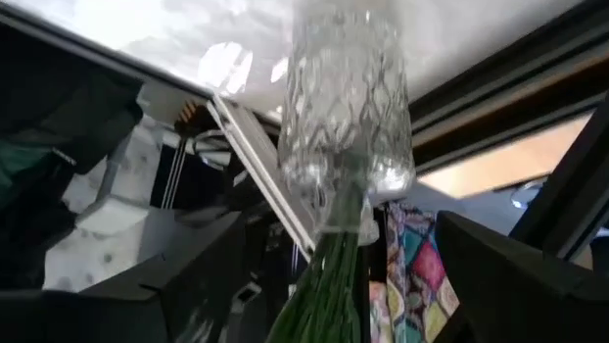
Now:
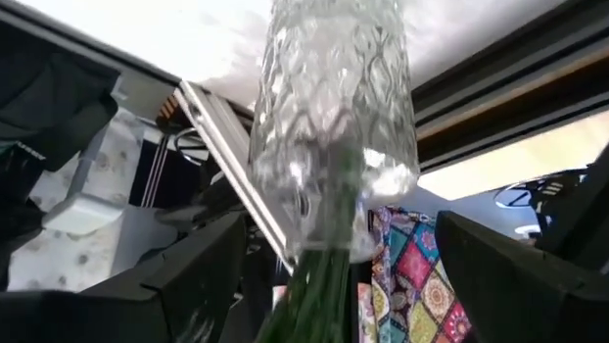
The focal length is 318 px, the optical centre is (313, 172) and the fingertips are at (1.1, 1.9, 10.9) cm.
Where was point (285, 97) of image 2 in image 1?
[306, 114]
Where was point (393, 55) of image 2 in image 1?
[392, 78]
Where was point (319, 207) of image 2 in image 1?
[334, 200]
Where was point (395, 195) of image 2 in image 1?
[396, 192]
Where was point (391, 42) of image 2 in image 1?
[390, 67]
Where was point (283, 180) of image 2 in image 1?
[304, 180]
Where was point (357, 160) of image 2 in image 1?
[364, 163]
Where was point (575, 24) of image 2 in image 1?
[549, 46]
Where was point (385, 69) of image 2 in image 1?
[385, 90]
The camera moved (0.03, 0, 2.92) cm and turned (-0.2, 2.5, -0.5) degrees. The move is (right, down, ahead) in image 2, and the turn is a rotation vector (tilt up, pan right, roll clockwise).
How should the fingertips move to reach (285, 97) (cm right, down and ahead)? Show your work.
Match in image 1: (306, 114)
Lens distortion: small
With the camera's turn undone = (306, 114) rotated by (0.2, -2.5, 0.5) degrees = (293, 113)
Shift in y = 113 - 97 = 16 px
Pixels from centre = 113 - 172 = -59 px
Depth = (focal length * move down - pixels from centre * move ahead) / shift = (318 * 0 - (-59) * 2.92) / 16 = (0 - (-172.28)) / 16 = 172.28 / 16 = 10.8 cm
Right of the camera = (x - centre x) * depth / focal length = (285 - 313) * 10.8 / 318 = -1.0 cm
Down from the camera = (y - centre y) * depth / focal length = (97 - 172) * 10.8 / 318 = -2.5 cm
Offset = (right, down, depth) - fingertips = (-1.0, -2.5, 10.8) - (1.1, 1.9, 10.9) = (-2.1, -4.4, -0.1) cm
Would closing now pinch that exact spot? no
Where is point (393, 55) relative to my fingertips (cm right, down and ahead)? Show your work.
Match in image 1: (392, 78)
Lens distortion: small
With the camera's turn undone = (392, 78) rotated by (0.2, -2.5, 0.5) degrees = (378, 78)
Shift in y = 78 - 55 = 23 px
Pixels from centre = 78 - 172 = -94 px
Depth = (focal length * move down - pixels from centre * move ahead) / shift = (318 * 0 - (-94) * 2.92) / 23 = (0 - (-274.48)) / 23 = 274.48 / 23 = 11.9 cm
Right of the camera = (x - centre x) * depth / focal length = (393 - 313) * 11.9 / 318 = 3.0 cm
Down from the camera = (y - centre y) * depth / focal length = (55 - 172) * 11.9 / 318 = -4.4 cm
Offset = (right, down, depth) - fingertips = (3.0, -4.4, 11.9) - (1.1, 1.9, 10.9) = (1.9, -6.3, 1.0) cm
Would closing now pinch that exact spot? no
